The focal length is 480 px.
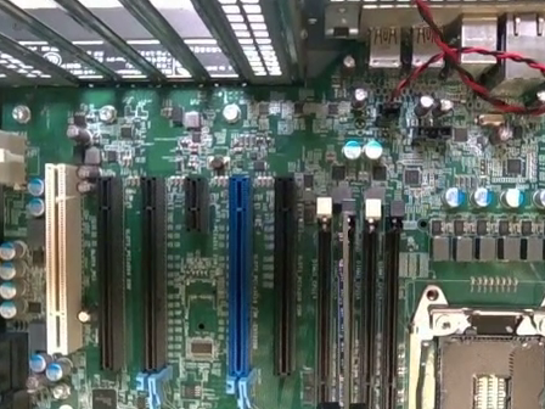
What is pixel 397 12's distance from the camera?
0.19m

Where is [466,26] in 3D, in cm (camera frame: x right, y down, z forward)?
(7.7, -7.0, 18.8)

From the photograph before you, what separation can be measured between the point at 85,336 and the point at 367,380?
5.36 inches

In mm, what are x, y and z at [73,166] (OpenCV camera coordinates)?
(-90, -17, 225)

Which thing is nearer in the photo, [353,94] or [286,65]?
[286,65]

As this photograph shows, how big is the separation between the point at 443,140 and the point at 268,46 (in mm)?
92

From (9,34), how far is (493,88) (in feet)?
0.62

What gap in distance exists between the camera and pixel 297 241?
0.22 meters

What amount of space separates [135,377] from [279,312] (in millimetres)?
77

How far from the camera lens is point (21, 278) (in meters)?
0.23

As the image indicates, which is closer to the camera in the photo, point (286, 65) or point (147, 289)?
point (286, 65)

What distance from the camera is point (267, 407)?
221 millimetres

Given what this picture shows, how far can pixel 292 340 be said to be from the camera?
218mm

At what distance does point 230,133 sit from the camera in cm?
22.7

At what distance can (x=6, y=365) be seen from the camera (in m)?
0.22

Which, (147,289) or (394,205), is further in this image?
(147,289)

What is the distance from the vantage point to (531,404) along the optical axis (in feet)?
0.68

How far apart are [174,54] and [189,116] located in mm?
41

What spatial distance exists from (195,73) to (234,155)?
0.04 m

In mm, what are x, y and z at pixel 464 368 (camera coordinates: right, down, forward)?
(88, 75, 210)

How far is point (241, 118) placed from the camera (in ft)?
0.74
